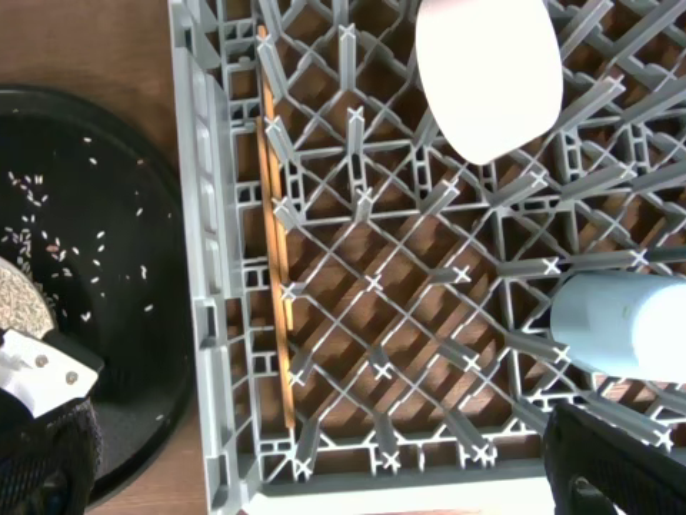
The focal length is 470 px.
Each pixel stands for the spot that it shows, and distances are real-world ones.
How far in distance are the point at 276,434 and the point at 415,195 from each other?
0.717 feet

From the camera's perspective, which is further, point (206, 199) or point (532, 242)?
point (532, 242)

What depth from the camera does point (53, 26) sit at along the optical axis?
0.396 m

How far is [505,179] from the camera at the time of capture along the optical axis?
0.370 m

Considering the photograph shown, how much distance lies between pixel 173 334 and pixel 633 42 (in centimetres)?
41.7

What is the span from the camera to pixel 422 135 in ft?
1.178

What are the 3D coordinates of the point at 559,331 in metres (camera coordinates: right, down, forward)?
(0.153, 0.052, 0.337)

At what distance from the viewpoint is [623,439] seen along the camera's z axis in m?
0.078

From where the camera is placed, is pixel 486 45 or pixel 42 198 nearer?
pixel 486 45

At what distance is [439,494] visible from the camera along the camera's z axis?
0.342m

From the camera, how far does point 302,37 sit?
0.380m

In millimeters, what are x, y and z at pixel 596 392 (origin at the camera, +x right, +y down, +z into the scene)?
(189, 101, 358)

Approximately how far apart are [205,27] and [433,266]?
26.4cm

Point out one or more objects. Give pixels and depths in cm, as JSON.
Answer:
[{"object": "round tray", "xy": [62, 215], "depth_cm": 37.9}, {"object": "light-blue cup", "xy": [642, 328], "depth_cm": 27.2}, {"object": "white bowl", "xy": [488, 72], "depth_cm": 27.7}, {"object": "chopsticks", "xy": [277, 258], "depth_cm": 36.4}]

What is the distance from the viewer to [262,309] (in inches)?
14.64

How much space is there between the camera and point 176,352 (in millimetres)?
373

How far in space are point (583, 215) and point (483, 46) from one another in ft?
0.543

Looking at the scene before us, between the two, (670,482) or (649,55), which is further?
(649,55)
